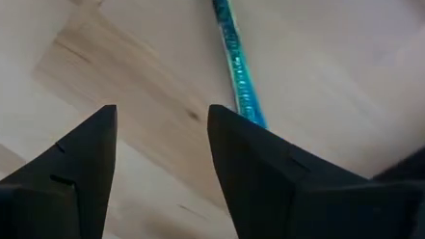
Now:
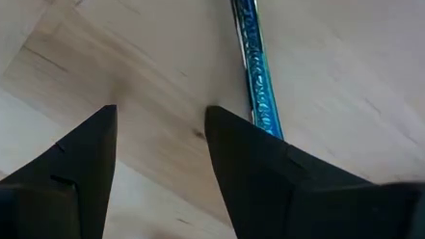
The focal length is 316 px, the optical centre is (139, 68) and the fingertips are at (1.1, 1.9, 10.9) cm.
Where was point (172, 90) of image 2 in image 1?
[172, 77]
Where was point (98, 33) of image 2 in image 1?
[114, 28]
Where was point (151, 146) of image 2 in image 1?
[155, 129]
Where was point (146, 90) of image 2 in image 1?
[151, 77]
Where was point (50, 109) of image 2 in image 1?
[74, 97]
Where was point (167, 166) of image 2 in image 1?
[168, 148]
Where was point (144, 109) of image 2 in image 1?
[148, 95]
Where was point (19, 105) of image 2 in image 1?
[48, 93]
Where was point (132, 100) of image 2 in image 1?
[139, 87]
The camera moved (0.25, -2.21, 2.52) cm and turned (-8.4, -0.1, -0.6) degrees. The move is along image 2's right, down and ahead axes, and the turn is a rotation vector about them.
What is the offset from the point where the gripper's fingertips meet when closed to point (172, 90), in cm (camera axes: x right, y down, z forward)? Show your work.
Match in image 1: (172, 77)
Lens distortion: small
Corrected for the turn = (172, 77) rotated by (8.4, 0.1, 0.6) degrees = (173, 31)
Parallax in y = 31 − 90 = -59 px
Pixels from centre = 31 − 68 = -37 px
Depth = (focal length × move down − pixels from centre × move ahead) ÷ parallax = (316 × (-2.21) − (-37) × 2.52) ÷ (-59) = (-698.36 − (-93.24)) ÷ (-59) = -605.12 ÷ (-59) = 10.3 cm
Right of the camera = (x − centre x) × depth ÷ focal length = (172 − 139) × 10.3 ÷ 316 = 1.1 cm
Down from the camera = (y − centre y) × depth ÷ focal length = (90 − 68) × 10.3 ÷ 316 = 0.7 cm
From the fingertips = (right, down, depth) − fingertips = (1.1, 0.7, 10.3) − (1.1, 1.9, 10.9) = (0.0, -1.2, -0.6) cm
Is that point where the fingertips would close? maybe
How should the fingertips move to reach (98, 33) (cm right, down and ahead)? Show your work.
Match in image 1: (114, 28)
Lens distortion: small
Corrected for the turn = (114, 28) rotated by (8.4, 0.1, 0.6) degrees = (114, -21)
Parallax in y = -21 − 33 = -54 px
Pixels from centre = -21 − 68 = -89 px
Depth = (focal length × move down − pixels from centre × move ahead) ÷ parallax = (316 × (-2.21) − (-89) × 2.52) ÷ (-54) = (-698.36 − (-224.28)) ÷ (-54) = -474.08 ÷ (-54) = 8.8 cm
Right of the camera = (x − centre x) × depth ÷ focal length = (98 − 139) × 8.8 ÷ 316 = -1.1 cm
Down from the camera = (y − centre y) × depth ÷ focal length = (33 − 68) × 8.8 ÷ 316 = -1.0 cm
From the fingertips = (right, down, depth) − fingertips = (-1.1, -1.0, 8.8) − (1.1, 1.9, 10.9) = (-2.2, -2.9, -2.1) cm
Is that point where the fingertips would close? no
